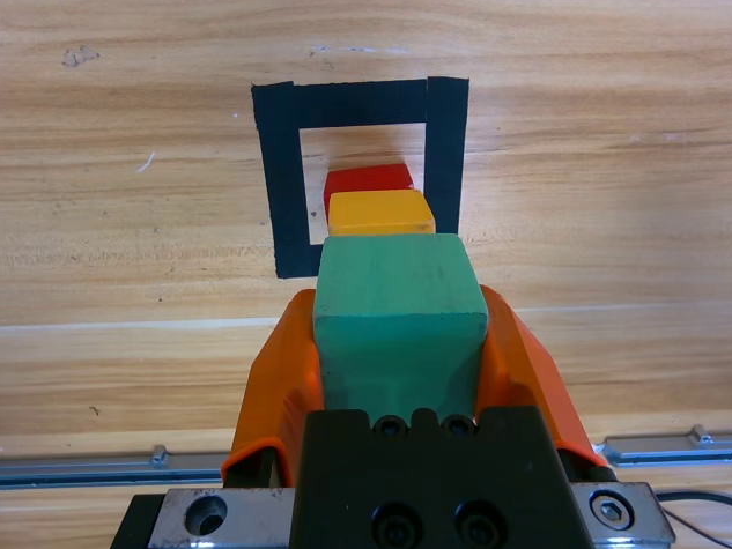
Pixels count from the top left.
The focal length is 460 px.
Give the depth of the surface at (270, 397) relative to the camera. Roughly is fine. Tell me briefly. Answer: Approximately 10 centimetres.
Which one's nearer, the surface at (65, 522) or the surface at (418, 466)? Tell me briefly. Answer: It looks like the surface at (418, 466) is nearer.
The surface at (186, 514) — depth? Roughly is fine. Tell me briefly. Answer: Close to 7 centimetres.
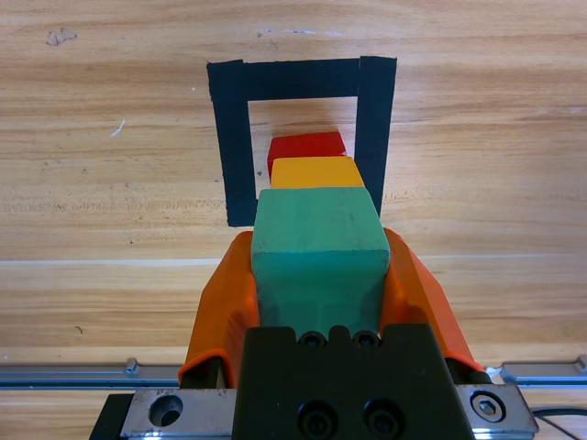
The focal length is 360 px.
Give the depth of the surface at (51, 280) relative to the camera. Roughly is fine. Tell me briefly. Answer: Approximately 27 centimetres.
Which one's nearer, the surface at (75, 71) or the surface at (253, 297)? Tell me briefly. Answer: It looks like the surface at (253, 297) is nearer.
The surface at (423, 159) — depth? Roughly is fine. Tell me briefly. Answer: Close to 22 centimetres.
